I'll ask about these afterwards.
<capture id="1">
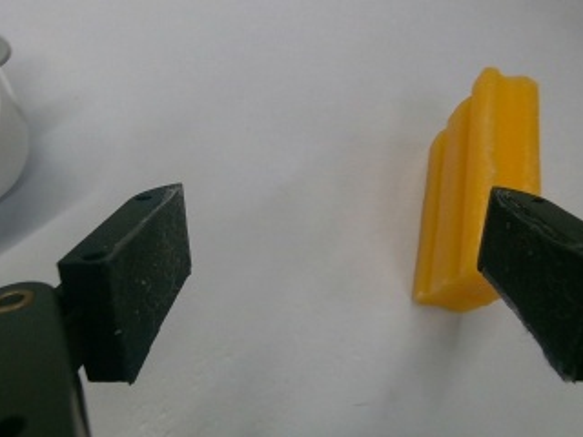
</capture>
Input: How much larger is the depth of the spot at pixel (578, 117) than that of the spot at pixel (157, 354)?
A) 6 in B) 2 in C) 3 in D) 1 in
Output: C
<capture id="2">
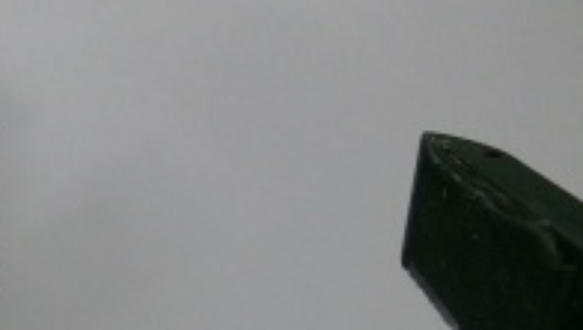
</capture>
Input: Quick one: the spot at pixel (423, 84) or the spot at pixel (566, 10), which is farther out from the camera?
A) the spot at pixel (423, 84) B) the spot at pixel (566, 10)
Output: B
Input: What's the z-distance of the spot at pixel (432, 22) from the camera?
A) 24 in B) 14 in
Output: B
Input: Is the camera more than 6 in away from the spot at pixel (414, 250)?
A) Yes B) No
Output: B
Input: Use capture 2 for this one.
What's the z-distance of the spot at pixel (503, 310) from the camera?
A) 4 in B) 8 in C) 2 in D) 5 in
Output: A
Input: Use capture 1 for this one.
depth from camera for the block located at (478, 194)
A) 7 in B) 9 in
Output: A
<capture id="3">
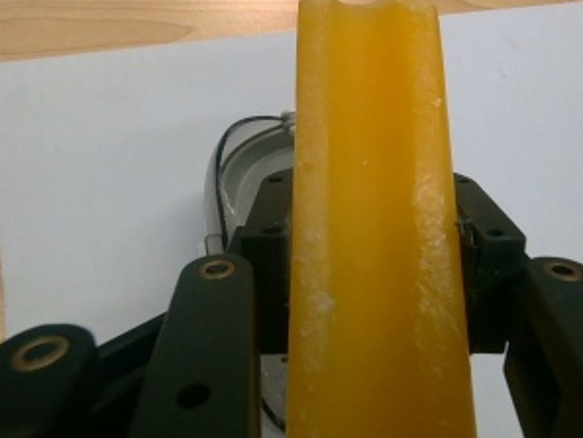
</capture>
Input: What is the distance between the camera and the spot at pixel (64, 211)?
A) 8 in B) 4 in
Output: A
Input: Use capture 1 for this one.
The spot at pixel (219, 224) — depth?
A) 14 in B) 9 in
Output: B
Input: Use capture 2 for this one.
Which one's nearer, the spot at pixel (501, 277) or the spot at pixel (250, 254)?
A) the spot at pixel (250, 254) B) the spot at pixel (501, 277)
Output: B
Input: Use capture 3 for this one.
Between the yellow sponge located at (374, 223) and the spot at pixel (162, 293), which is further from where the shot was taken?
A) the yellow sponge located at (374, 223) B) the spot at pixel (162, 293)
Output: B
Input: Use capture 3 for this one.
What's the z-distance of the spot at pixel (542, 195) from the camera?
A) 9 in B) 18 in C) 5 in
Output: A
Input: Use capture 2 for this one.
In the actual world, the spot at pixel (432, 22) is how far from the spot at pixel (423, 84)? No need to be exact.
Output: 2 in
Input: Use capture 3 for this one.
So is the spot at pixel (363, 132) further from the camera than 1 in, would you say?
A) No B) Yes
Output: B
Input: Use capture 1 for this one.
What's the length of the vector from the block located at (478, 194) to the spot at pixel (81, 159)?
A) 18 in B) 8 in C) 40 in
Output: B
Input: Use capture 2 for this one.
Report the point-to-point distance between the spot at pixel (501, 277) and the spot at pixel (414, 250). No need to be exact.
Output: 1 in
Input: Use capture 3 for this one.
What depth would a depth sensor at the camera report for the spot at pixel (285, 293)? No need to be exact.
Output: 3 in
